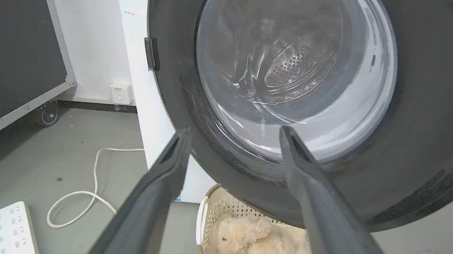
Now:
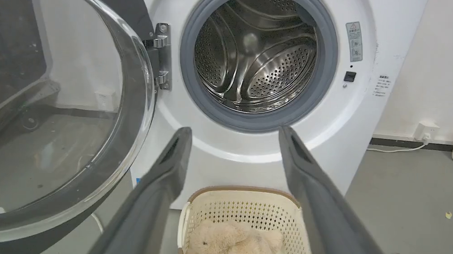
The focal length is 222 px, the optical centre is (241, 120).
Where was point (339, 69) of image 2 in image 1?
[366, 52]
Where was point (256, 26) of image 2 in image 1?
[273, 10]
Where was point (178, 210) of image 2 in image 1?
[196, 204]
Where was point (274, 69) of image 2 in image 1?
[292, 56]
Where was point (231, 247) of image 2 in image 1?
[252, 244]
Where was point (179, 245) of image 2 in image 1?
[198, 241]
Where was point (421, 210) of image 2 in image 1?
out of view
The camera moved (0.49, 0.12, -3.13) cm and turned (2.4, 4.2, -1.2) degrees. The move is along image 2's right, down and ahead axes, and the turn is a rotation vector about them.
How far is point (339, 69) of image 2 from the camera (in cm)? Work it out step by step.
Match in image 1: (366, 52)
Lens distortion: small
With the camera's turn undone = (366, 52) rotated by (-2.4, -4.2, 1.2) degrees = (345, 67)
Parallax in x = 345 - 339 = 6 px, too small to triangulate
Depth ~ 48.2 cm
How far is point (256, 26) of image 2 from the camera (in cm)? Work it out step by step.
Match in image 1: (273, 10)
Lens distortion: small
With the camera's turn undone = (273, 10) rotated by (-2.4, -4.2, 1.2) degrees = (258, 23)
Parallax in y = 23 - 26 = -3 px, too small to triangulate
Depth ~ 77.1 cm
